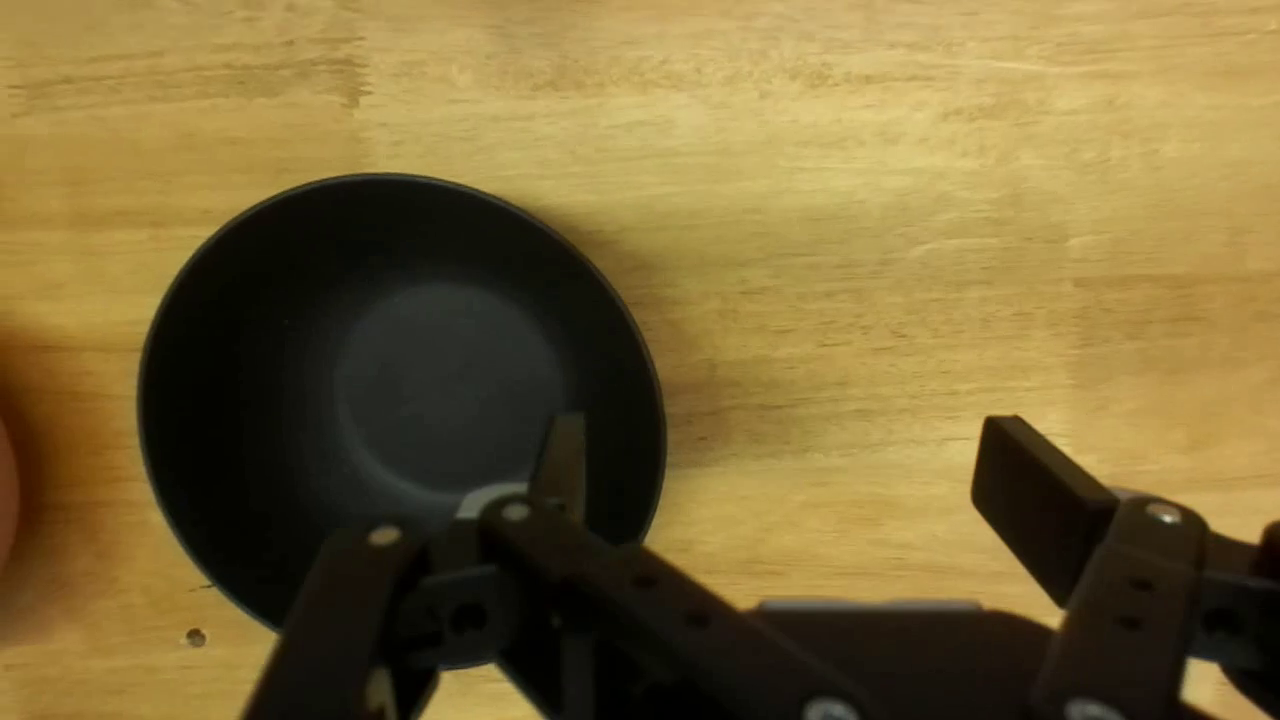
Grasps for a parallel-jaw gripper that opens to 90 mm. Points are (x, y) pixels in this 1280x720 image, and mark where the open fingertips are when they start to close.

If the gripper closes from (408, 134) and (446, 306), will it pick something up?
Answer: Yes

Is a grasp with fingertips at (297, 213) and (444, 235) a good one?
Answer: No

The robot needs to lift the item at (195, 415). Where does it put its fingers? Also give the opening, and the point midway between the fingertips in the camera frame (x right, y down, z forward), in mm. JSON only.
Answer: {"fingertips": [[257, 184], [369, 307]], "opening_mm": 55, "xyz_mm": [-116, -41, 258]}

